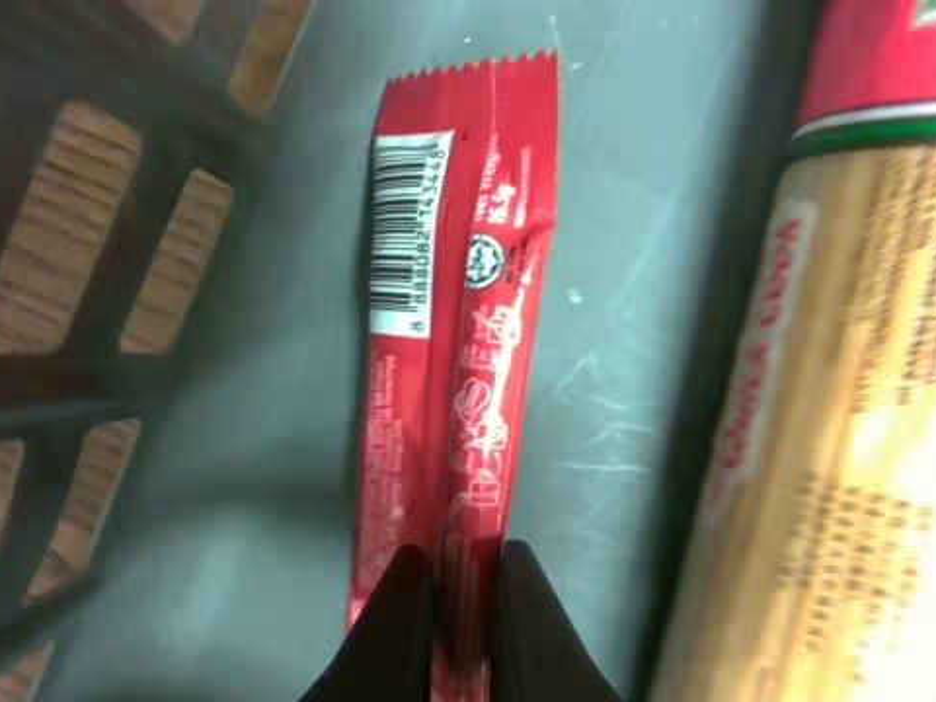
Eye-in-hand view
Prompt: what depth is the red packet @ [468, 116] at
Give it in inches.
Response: around 3.7 inches

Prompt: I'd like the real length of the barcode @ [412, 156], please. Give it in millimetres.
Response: around 30 millimetres

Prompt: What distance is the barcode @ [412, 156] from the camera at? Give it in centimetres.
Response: around 9.5 centimetres

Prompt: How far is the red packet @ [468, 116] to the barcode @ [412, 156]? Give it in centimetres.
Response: around 1.0 centimetres

